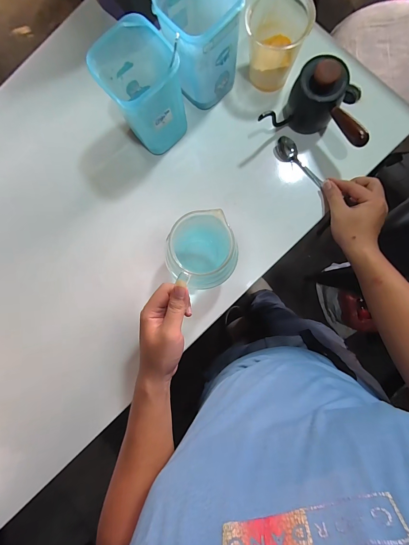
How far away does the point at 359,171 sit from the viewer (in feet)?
1.520

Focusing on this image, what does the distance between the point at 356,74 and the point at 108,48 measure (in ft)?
1.317

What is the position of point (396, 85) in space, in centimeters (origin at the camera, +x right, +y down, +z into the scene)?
(43.9, -42.8, 61.7)

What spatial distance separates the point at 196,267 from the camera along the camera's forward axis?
16.58 inches

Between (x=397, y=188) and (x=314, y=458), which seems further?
(x=397, y=188)

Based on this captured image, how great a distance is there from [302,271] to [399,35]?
904 mm

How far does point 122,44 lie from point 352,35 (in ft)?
1.965

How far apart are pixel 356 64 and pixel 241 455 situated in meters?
0.601

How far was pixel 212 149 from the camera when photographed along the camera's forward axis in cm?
47.0

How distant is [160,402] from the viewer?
326mm

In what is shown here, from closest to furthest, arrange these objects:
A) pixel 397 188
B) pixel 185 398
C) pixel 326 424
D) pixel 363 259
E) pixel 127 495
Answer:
pixel 326 424 → pixel 127 495 → pixel 363 259 → pixel 185 398 → pixel 397 188

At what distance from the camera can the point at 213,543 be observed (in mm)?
168

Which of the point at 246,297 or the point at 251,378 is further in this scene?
the point at 246,297

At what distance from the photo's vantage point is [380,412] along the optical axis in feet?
0.759

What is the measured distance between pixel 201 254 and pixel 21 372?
465mm

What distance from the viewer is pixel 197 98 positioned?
0.450 meters

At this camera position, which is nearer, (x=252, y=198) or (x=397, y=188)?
(x=252, y=198)

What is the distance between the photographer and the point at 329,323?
4.330 feet

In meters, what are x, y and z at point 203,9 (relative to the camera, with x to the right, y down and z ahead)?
(-0.001, -0.389, 0.399)

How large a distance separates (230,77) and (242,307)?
3.400 ft

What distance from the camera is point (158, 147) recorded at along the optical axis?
17.91 inches

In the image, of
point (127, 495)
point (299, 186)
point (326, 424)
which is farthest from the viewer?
point (299, 186)

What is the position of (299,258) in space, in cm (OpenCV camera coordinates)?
(47.2, -6.9, 134.5)
